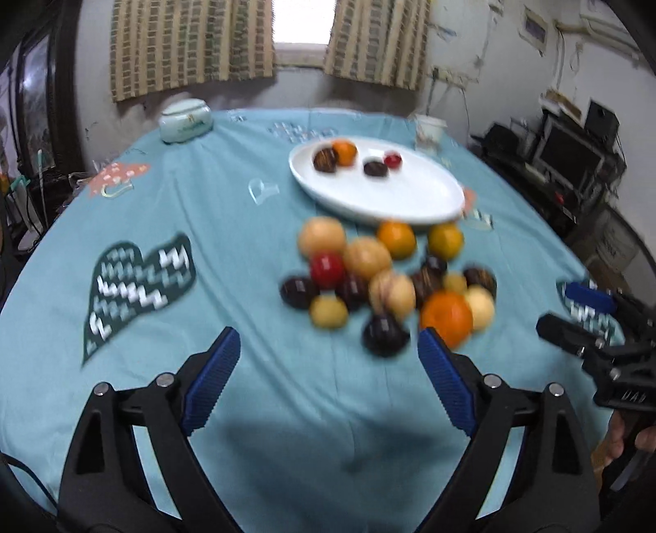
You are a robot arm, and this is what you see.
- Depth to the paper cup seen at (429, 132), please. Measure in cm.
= 46.5
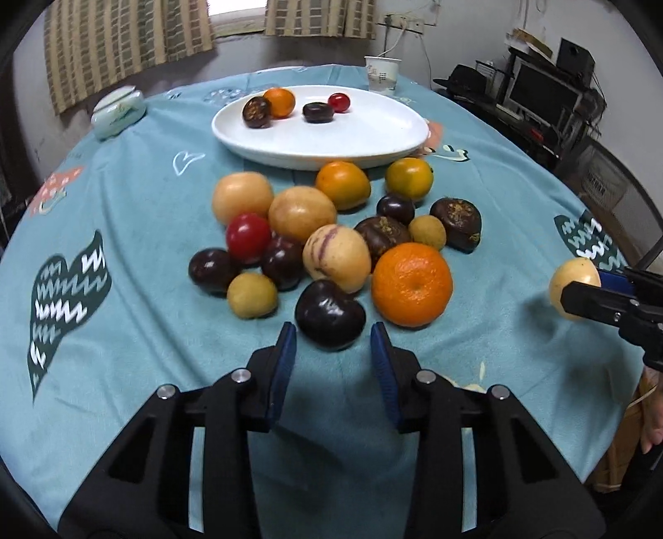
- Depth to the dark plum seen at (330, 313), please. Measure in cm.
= 11.8
